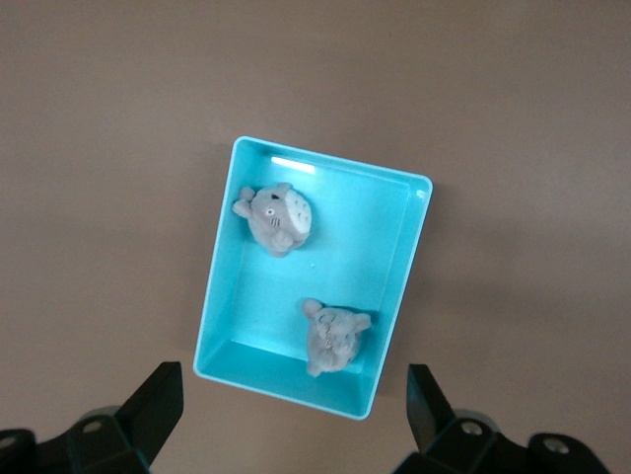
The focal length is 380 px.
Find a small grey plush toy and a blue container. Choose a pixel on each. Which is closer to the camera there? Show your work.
Small grey plush toy: pixel (277, 212), depth ≈ 49.1 cm
Blue container: pixel (353, 262), depth ≈ 57.2 cm
Comparison: 49.1 < 57.2
Answer: small grey plush toy
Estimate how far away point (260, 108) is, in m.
0.55
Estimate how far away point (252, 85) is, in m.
0.55
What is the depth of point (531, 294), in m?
0.55
